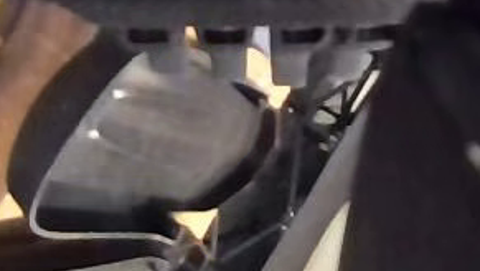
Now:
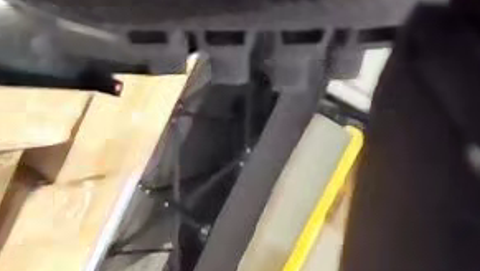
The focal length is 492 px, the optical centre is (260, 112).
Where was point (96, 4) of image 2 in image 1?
on the gripper
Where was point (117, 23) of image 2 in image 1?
on the gripper
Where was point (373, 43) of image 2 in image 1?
on the gripper
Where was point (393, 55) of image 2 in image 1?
on the gripper
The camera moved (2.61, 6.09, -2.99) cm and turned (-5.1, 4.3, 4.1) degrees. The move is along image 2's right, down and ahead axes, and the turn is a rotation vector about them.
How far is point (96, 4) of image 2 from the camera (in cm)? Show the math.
Match in image 1: it moves with the camera, so can't triangulate
Depth by eye ≈ 6.8 cm
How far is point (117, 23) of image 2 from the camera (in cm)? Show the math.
Match in image 1: it moves with the camera, so can't triangulate
Depth by eye ≈ 7.9 cm
